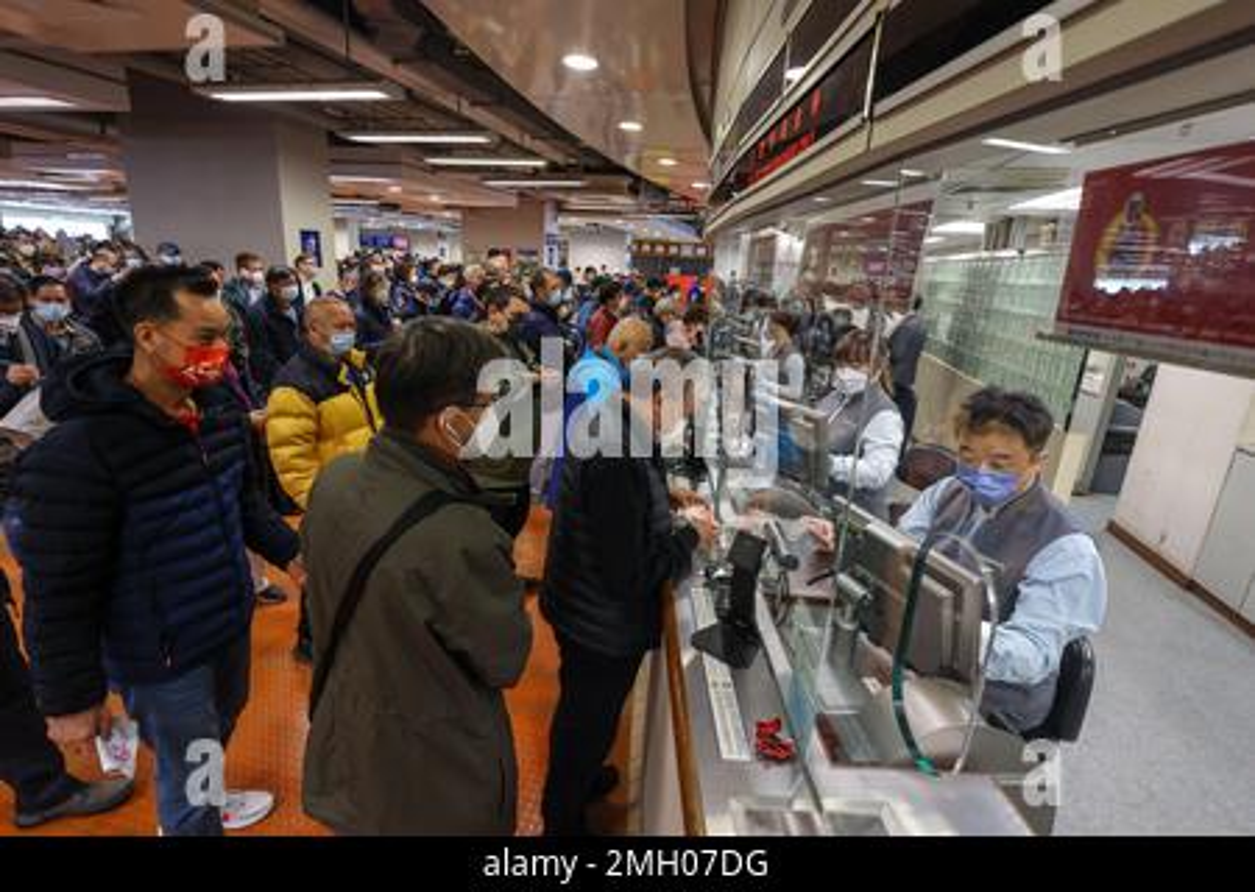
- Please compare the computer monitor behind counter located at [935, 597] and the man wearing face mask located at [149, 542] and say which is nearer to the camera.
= computer monitor behind counter
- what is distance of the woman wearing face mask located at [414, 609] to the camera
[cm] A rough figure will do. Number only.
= 155
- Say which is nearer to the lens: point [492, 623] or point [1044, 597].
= point [492, 623]
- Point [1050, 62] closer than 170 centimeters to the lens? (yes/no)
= Yes
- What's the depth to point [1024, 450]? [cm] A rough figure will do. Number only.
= 194
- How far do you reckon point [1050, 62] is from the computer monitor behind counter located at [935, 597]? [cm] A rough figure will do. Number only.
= 95
